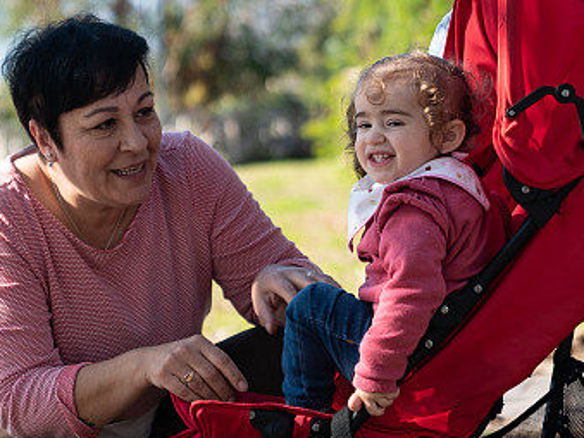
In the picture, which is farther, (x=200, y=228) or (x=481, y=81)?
(x=200, y=228)

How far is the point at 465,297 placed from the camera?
2.36 meters

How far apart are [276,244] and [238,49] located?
83.9ft

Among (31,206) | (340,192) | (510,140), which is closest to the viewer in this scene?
(510,140)

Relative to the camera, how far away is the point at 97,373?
272cm

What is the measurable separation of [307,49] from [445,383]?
98.2 ft

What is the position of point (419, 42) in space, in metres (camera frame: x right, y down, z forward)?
(0.71, -0.98, 7.11)

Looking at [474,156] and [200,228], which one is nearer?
[474,156]

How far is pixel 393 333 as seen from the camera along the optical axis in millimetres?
2321

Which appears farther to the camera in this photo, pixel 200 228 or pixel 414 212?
pixel 200 228

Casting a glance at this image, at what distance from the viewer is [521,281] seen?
2394 millimetres

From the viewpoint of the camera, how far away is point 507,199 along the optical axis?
259cm

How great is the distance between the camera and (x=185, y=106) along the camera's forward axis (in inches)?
1105

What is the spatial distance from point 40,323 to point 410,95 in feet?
3.26

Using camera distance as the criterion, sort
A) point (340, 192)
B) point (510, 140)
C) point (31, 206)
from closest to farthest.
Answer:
1. point (510, 140)
2. point (31, 206)
3. point (340, 192)

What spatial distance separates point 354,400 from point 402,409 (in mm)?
123

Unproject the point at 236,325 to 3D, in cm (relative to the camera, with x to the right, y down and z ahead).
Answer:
(-32, 61, 746)

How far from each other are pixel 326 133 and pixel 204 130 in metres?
12.6

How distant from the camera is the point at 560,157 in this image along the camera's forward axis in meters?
2.32

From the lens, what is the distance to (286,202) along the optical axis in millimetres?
14172

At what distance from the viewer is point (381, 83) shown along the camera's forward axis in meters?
2.48

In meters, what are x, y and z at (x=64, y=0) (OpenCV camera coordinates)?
(-4.69, -4.49, 26.46)

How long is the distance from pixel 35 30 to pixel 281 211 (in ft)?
34.0
